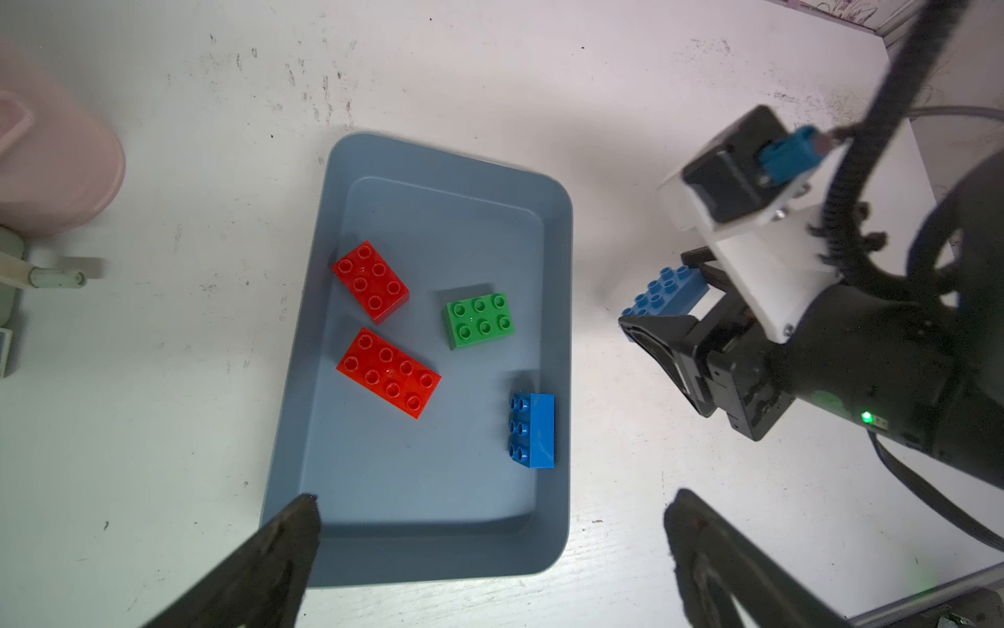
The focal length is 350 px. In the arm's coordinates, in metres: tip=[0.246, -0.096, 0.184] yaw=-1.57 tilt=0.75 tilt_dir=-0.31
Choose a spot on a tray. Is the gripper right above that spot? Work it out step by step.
Tray: pixel (561, 326)
Where the gripper would land: (432, 439)
Offset right in the image ≈ 0.098 m
Offset up in the image ≈ 0.079 m
Image right, in the arm's axes = (cos(yaw), sin(yaw)) = (cos(-1.57), sin(-1.57)) = (0.001, -1.000)
Image up, in the arm's axes = (-sin(yaw), cos(yaw)) = (1.000, 0.001)
Move = offset right * image right + offset up * image up = 0.098 * (0.001, -1.000) + 0.079 * (1.000, 0.001) = (0.079, -0.098) m
New position = tip + move = (0.246, -0.096) + (0.079, -0.098) = (0.325, -0.194) m
Distance to move = sqrt(0.079^2 + (-0.098)^2) = 0.126 m
Lined up (within 0.02 m)? 0.126 >= 0.02, so no
